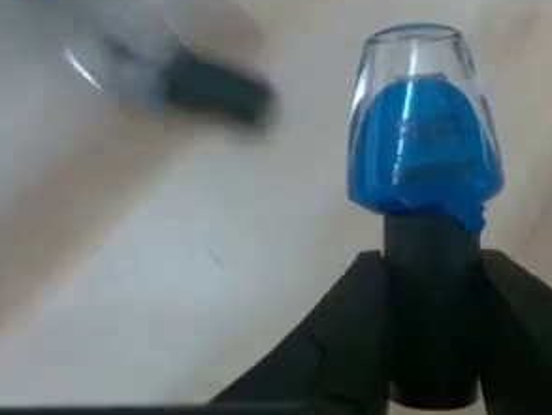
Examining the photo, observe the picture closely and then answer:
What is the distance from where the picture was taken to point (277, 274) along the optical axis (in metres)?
0.183

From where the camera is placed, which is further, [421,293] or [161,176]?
[161,176]

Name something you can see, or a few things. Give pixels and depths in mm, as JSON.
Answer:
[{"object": "blue nail polish bottle", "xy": [422, 134], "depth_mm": 91}, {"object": "dark cap", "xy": [178, 78], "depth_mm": 188}]

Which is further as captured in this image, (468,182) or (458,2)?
(458,2)

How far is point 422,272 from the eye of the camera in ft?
0.302

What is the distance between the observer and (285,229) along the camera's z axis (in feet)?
0.609

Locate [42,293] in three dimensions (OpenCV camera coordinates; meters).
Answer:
(-0.063, 0.023, 0.184)

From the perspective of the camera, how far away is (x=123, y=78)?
197 mm

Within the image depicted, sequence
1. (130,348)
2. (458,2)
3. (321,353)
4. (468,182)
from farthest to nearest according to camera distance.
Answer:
1. (458,2)
2. (130,348)
3. (468,182)
4. (321,353)

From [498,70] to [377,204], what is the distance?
126mm

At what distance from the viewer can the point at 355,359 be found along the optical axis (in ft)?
0.221

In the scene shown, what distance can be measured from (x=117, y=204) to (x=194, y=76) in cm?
4.4

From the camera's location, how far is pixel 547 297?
0.267 feet

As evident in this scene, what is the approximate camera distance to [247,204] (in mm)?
188

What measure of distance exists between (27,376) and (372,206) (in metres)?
0.124

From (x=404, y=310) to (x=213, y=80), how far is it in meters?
0.116

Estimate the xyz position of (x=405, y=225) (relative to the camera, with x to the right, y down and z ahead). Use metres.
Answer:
(0.020, 0.003, 0.094)

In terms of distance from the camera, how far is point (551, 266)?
181mm
